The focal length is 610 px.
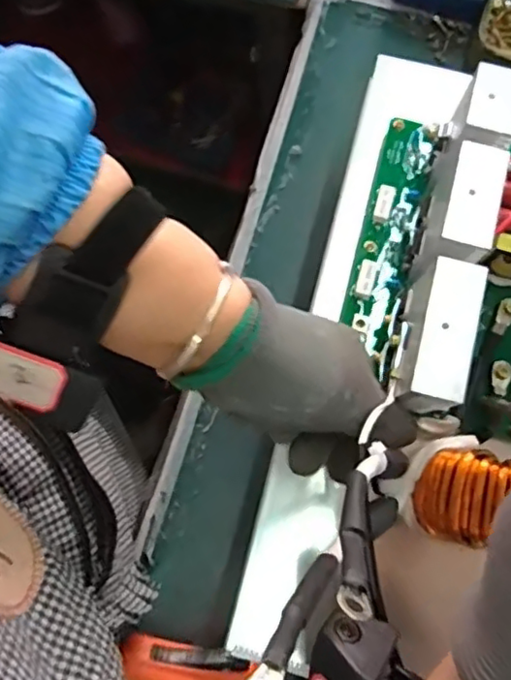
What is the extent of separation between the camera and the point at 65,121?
0.758 ft

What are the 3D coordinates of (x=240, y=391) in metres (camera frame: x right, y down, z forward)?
(-0.006, 0.023, 0.294)

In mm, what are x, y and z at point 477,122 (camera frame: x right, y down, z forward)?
(118, -116, 313)

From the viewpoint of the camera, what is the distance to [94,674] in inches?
10.37

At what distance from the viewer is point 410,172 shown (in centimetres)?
39.6

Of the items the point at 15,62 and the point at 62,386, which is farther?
the point at 62,386

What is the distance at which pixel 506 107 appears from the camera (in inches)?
12.36

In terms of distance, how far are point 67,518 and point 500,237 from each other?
0.983ft

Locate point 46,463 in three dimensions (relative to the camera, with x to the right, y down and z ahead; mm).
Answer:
(-121, 70, 370)

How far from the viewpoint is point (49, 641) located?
0.870 ft

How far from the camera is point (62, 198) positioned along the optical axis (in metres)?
0.236

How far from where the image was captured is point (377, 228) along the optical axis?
38.8cm

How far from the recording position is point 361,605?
195 millimetres

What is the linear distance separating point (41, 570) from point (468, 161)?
28.3 centimetres

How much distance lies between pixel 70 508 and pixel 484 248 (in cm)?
27.2

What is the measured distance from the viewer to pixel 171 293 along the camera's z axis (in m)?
0.263

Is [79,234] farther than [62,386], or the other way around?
[62,386]

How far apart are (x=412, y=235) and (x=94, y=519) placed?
0.261 meters

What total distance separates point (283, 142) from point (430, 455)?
1.119ft

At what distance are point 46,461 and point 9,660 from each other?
0.470 ft
